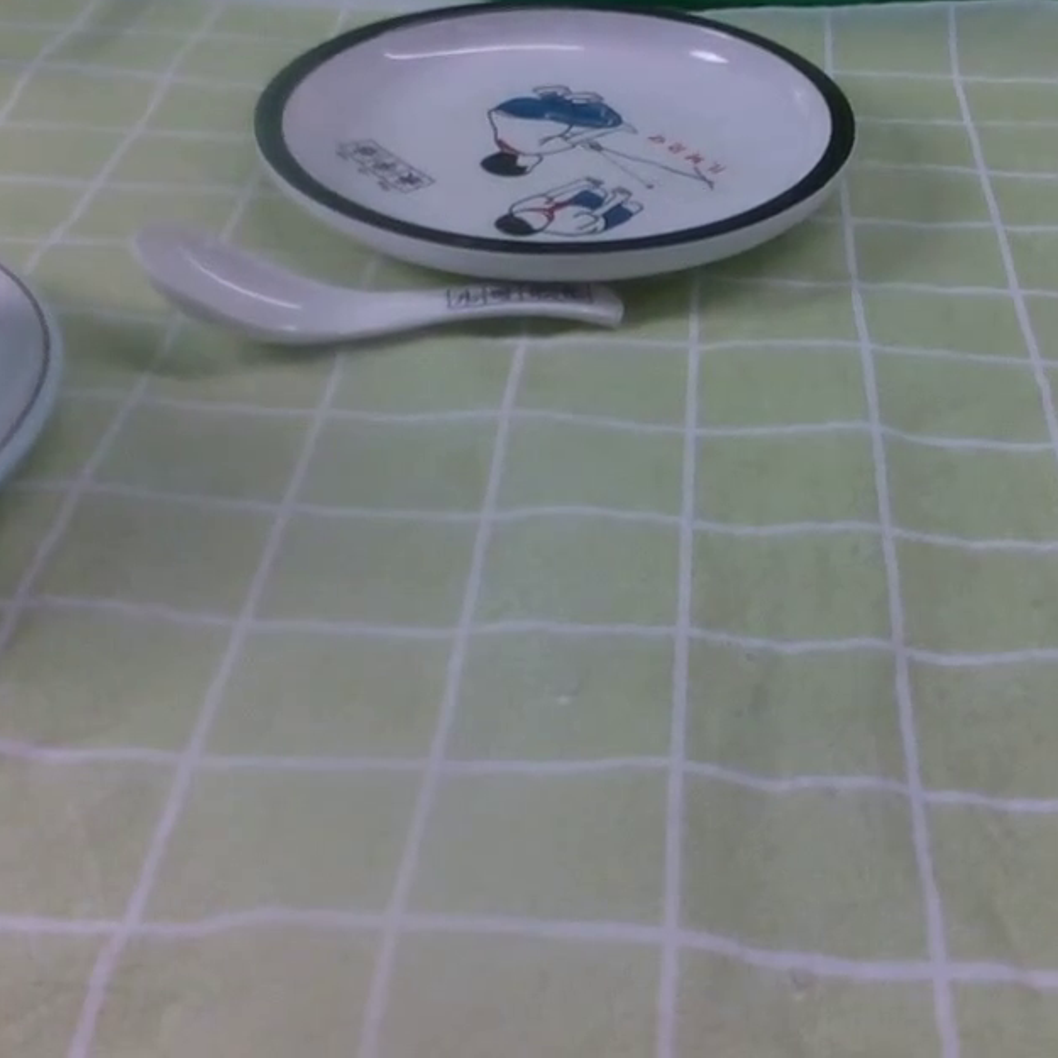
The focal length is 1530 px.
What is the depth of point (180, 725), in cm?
30.9
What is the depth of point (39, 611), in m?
0.34
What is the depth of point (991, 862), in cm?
28.5
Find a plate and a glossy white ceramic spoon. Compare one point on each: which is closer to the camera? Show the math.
Plate: at (530, 141), depth ≈ 52.0 cm
Glossy white ceramic spoon: at (222, 285), depth ≈ 43.9 cm
Comparison: 43.9 < 52.0
Closer: glossy white ceramic spoon
